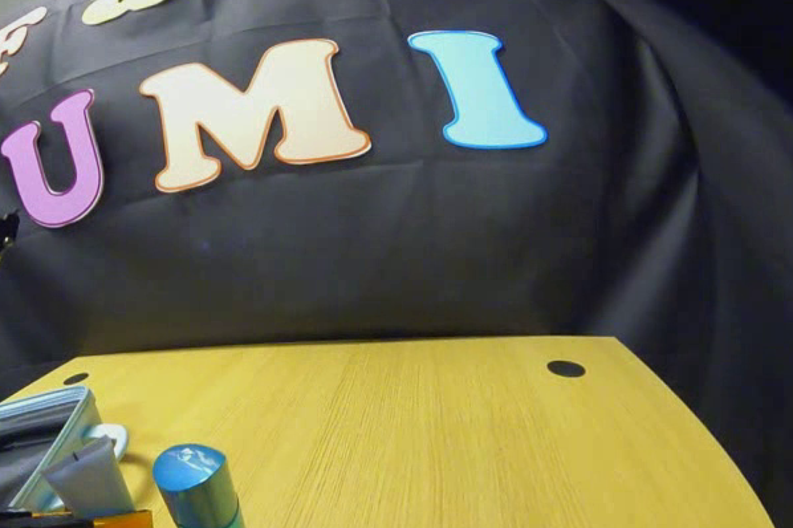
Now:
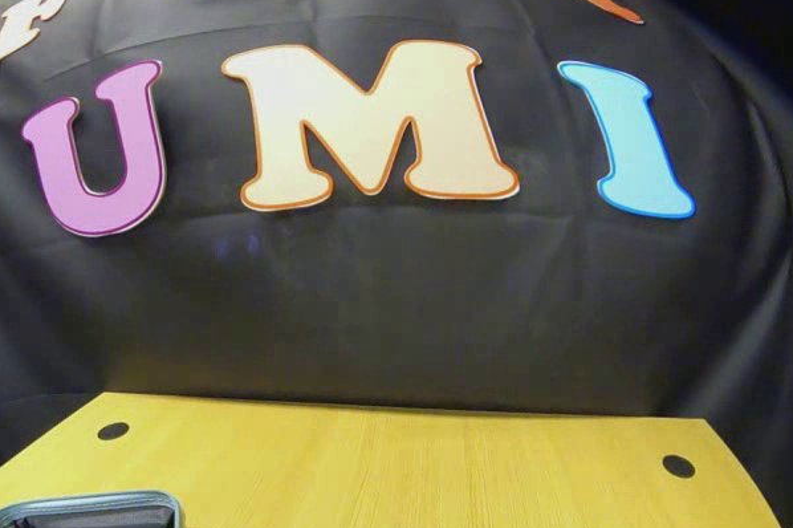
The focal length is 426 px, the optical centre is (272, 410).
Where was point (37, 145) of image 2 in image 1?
[12, 159]
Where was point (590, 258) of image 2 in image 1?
[447, 191]
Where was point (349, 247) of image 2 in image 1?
[240, 211]
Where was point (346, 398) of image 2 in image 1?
[256, 336]
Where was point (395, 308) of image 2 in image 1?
[281, 256]
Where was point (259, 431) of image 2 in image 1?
[183, 366]
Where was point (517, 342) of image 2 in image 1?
[391, 273]
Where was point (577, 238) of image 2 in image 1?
[428, 177]
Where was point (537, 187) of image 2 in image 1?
[389, 142]
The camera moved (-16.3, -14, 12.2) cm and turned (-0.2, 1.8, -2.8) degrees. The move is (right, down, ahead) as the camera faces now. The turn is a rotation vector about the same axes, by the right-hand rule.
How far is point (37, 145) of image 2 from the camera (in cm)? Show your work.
In image 1: (12, 159)
Lens distortion: too large to triangulate
Depth ≈ 54.4 cm
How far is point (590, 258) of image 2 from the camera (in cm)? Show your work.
In image 1: (447, 191)
Lens distortion: too large to triangulate
Depth ≈ 43.1 cm
